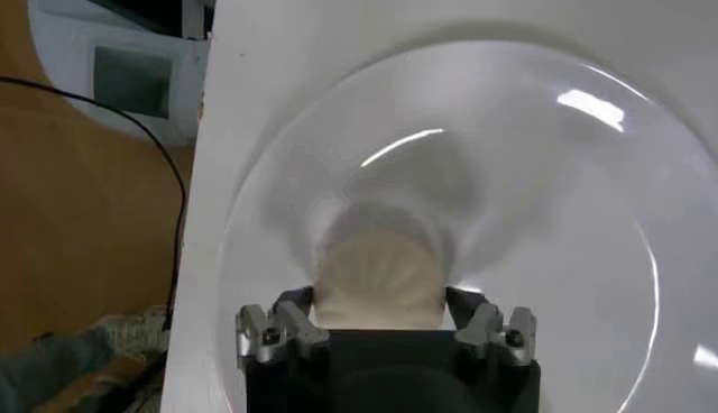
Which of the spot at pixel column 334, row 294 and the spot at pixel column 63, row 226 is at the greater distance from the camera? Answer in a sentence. The spot at pixel column 63, row 226 is further.
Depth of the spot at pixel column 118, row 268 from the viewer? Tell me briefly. Close to 1014 mm.
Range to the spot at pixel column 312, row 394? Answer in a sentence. Its depth is about 127 mm.
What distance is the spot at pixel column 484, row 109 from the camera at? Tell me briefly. Close to 228 mm.
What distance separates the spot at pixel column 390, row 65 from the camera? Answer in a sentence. It's about 216 mm away.
